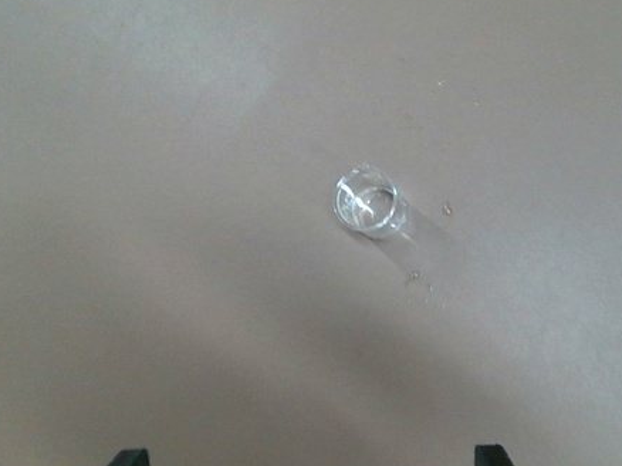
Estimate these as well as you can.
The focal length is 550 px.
depth from camera for the surface at [609, 266]
I need it in centimeters. Roughly is fine. Format: JSON
=> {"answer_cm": 39}
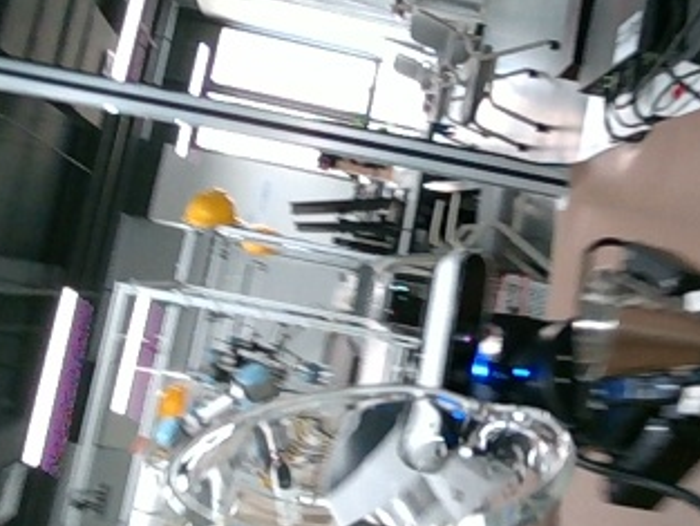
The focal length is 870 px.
depth from camera for the surface at [309, 404]
I need it in centimeters. Roughly is fine. Format: JSON
=> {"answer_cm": 14}
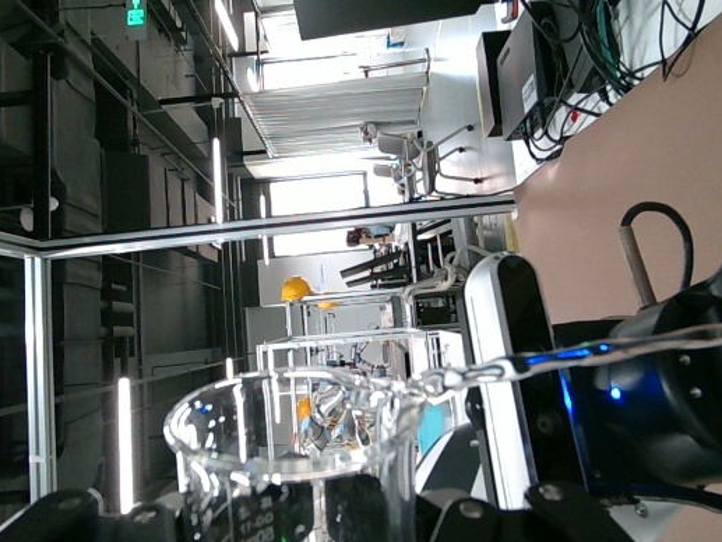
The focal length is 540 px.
depth from camera for the surface at [520, 122]
I need it in centimeters. Roughly is fine. Format: JSON
=> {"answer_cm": 105}
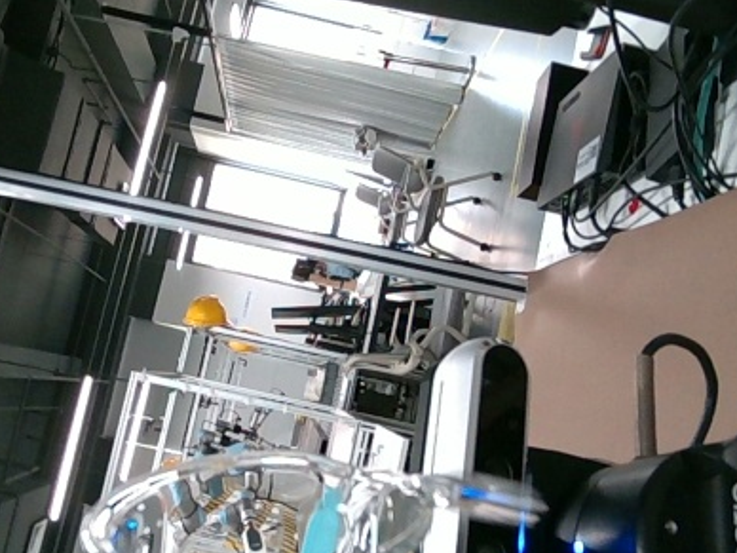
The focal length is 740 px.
depth from camera for the surface at [669, 394]
I need it in centimeters. Roughly is fine. Format: JSON
=> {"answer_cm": 76}
